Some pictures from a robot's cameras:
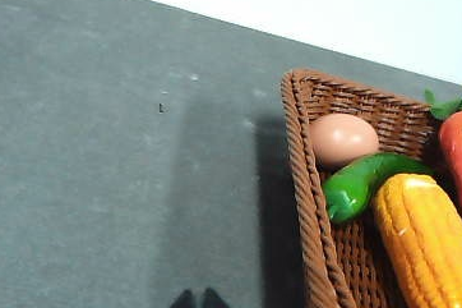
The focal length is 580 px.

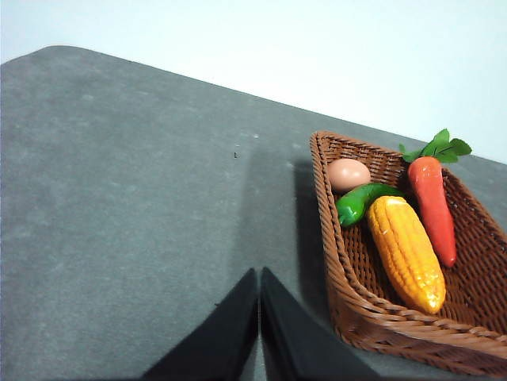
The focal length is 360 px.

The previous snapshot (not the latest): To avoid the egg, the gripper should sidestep left.
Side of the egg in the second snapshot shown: right.
